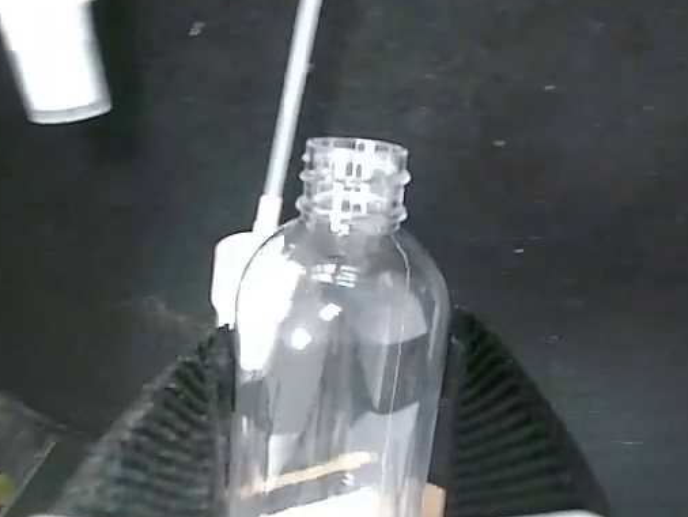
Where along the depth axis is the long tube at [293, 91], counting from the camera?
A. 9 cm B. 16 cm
B
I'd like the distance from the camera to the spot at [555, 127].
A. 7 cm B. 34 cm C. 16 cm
C
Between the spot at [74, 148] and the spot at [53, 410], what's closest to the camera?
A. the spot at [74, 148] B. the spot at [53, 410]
A
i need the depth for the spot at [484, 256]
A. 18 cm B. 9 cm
A
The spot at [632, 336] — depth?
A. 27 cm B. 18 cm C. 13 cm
B
